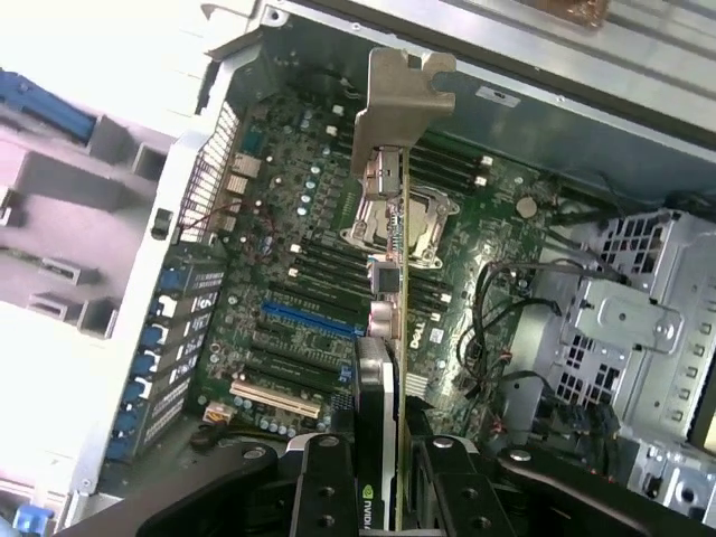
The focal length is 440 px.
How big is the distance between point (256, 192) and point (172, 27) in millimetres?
191

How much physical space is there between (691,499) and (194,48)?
0.582 m

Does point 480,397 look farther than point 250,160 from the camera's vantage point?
Yes

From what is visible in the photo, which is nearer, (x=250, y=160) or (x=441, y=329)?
(x=250, y=160)

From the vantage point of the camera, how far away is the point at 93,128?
39.2 centimetres

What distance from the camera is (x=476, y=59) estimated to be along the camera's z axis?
0.274 m

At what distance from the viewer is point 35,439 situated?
43.7cm

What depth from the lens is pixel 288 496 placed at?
95mm

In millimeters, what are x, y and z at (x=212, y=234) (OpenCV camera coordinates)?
(-129, -35, 391)

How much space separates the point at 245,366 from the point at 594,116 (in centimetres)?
34.7

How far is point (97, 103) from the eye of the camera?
0.432 meters

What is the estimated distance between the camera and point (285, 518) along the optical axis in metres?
0.096

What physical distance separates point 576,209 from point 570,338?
0.132m

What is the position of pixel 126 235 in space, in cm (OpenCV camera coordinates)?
(-22.6, -3.7, 43.0)

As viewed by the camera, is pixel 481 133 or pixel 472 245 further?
pixel 472 245

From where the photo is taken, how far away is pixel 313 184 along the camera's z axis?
0.414 m

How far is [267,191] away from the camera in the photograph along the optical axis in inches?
16.49

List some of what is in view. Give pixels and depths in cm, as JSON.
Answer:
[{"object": "green motherboard", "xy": [303, 269], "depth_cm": 42.0}, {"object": "processor socket", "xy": [432, 223], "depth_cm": 42.2}, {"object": "gpu", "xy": [386, 368], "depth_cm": 13.3}, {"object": "metal drive cage", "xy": [622, 326], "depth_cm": 35.6}]
